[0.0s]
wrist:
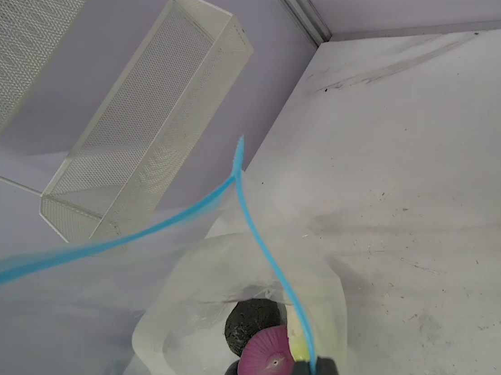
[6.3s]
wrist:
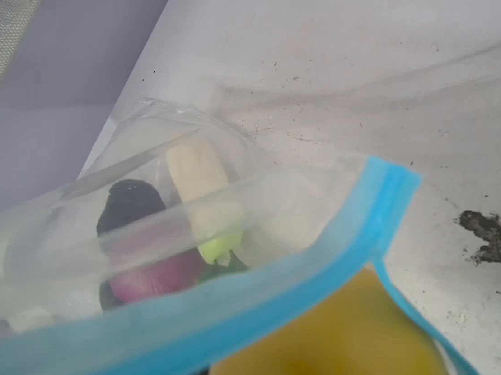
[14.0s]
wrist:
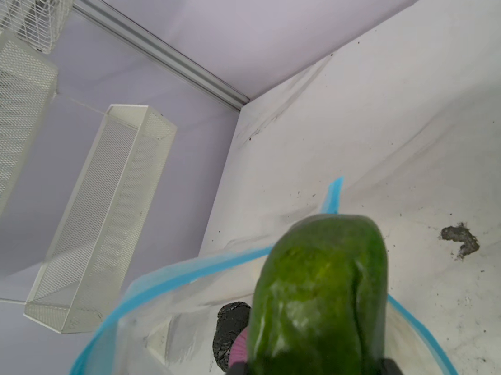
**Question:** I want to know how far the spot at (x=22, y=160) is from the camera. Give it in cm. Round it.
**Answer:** 48 cm.

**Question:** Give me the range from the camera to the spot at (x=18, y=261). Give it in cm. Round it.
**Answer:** 56 cm.

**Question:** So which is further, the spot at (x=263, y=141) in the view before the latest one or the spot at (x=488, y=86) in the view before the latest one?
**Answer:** The spot at (x=263, y=141) in the view before the latest one.

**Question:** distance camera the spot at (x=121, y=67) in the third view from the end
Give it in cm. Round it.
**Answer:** 49 cm.

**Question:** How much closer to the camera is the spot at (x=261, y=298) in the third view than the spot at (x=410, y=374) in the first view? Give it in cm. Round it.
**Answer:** 15 cm.

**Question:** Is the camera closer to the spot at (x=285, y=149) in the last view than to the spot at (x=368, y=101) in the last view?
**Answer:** No.

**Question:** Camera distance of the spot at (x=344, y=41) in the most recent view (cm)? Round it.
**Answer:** 48 cm.

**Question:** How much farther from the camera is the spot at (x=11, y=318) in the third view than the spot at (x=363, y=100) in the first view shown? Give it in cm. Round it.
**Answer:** 13 cm.

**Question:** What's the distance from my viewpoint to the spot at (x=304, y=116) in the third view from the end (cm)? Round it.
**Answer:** 52 cm.

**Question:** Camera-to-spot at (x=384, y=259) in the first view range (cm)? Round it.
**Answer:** 29 cm.

